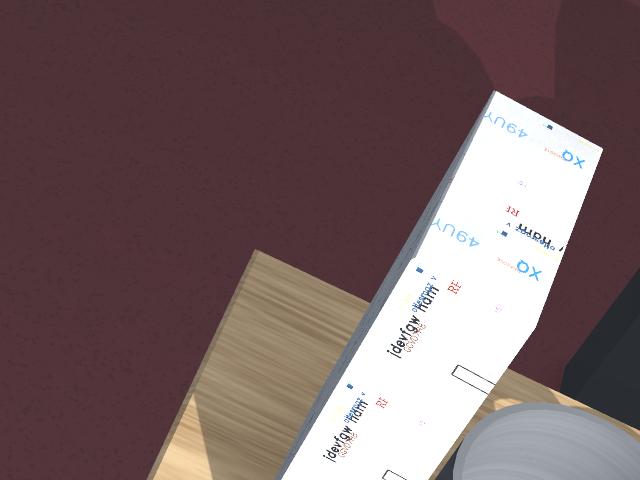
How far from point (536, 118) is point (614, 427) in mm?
107

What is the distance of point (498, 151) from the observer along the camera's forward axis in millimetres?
485

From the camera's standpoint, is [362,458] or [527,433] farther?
[527,433]

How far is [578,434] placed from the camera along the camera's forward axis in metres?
0.532

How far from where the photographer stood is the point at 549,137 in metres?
0.498

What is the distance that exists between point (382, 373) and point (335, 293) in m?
0.187

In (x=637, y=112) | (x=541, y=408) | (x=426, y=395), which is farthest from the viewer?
(x=637, y=112)

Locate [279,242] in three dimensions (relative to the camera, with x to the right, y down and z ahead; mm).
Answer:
(-50, 3, 1997)

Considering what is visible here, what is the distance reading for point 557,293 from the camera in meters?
2.109

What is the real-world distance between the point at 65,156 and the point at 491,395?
1.380 m

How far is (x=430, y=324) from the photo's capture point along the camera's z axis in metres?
0.455

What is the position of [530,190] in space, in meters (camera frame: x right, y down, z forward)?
(0.063, -0.015, 0.478)

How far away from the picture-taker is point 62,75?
206.0 centimetres

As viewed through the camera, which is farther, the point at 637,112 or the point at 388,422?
the point at 637,112

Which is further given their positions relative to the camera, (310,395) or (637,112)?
(637,112)

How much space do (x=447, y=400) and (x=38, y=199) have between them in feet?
4.876

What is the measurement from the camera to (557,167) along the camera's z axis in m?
0.490

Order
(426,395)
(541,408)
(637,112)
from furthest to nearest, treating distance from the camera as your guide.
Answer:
1. (637,112)
2. (541,408)
3. (426,395)

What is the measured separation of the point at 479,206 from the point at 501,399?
20.3 cm

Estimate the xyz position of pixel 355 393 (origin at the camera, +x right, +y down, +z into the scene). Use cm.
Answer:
(1.1, 4.6, 48.3)

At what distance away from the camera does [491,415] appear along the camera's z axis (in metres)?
0.513

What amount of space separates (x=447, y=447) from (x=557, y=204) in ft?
0.262

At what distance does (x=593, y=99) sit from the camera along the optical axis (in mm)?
2419
